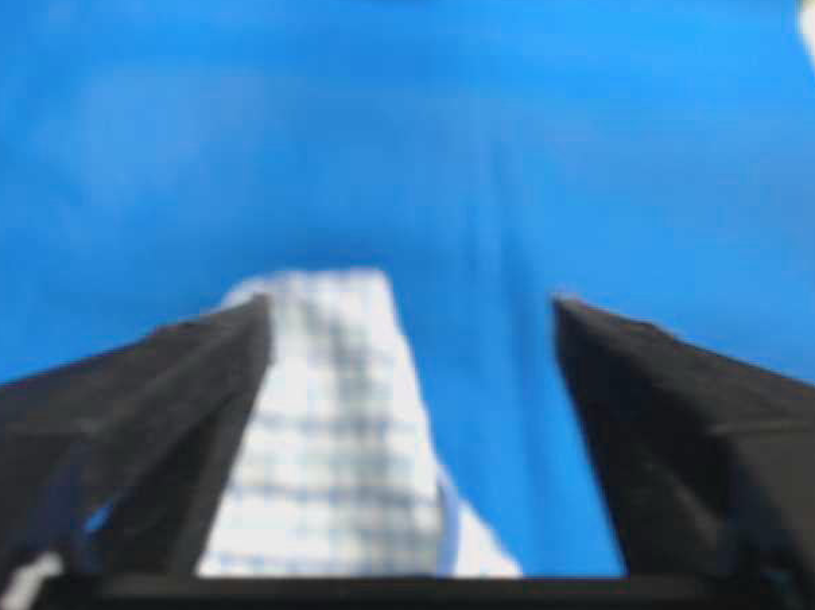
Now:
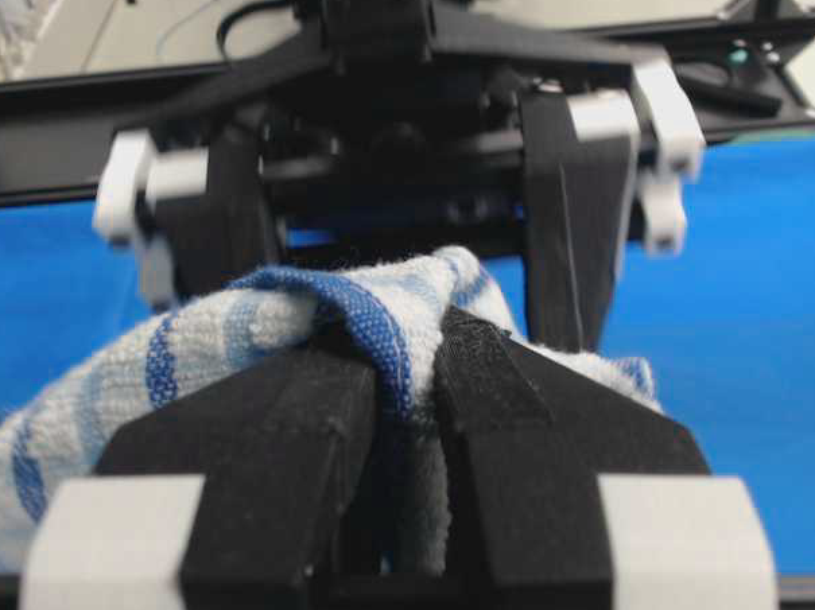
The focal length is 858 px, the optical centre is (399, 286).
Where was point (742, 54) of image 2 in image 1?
out of view
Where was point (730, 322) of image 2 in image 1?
[653, 112]
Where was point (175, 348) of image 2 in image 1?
moved
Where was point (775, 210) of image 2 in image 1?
[711, 31]
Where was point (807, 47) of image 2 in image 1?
out of view
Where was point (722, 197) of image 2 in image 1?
[667, 11]
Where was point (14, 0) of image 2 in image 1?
out of view
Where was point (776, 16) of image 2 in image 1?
out of view
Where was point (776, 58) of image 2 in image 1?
out of view
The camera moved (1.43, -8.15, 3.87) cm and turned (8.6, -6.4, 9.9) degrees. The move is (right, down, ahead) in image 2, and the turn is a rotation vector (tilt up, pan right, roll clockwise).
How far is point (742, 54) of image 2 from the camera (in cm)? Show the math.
Same point in image 1: out of view, so can't triangulate
Estimated depth ≈ 72.8 cm
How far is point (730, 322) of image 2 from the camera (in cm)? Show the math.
Same point in image 1: (653, 112)
Lens distortion: small
Corrected for the turn = (653, 112) rotated by (-8.6, 6.4, -9.9) degrees = (730, 189)
Shift in y = 189 - 322 = -133 px
Pixels from centre = 189 - 286 = -97 px
Depth = (focal length · move down - pixels from centre · move ahead) / shift = (858 · (-8.15) - (-97) · 3.87) / (-133) = (-6992.7 - (-375.39)) / (-133) = -6617.31 / (-133) = 49.8 cm
